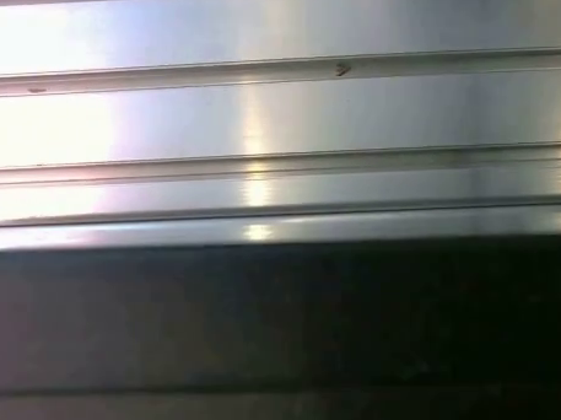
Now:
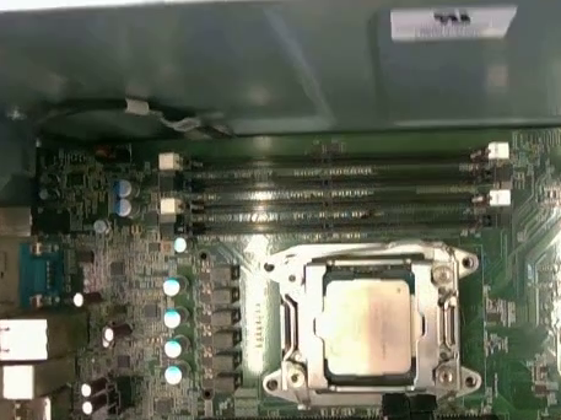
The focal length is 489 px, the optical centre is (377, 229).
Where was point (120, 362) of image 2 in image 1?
out of view
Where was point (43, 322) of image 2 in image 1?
out of view
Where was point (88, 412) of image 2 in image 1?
out of view
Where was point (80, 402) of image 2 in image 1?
out of view
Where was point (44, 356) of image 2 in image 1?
out of view
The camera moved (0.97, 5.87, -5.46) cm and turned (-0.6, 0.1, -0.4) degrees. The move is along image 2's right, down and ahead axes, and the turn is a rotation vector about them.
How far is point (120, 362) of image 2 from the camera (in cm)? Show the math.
Match in image 1: out of view, so can't triangulate
Estimated depth ≈ 23.3 cm
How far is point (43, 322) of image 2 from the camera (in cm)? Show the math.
Match in image 1: out of view, so can't triangulate
Estimated depth ≈ 20.6 cm
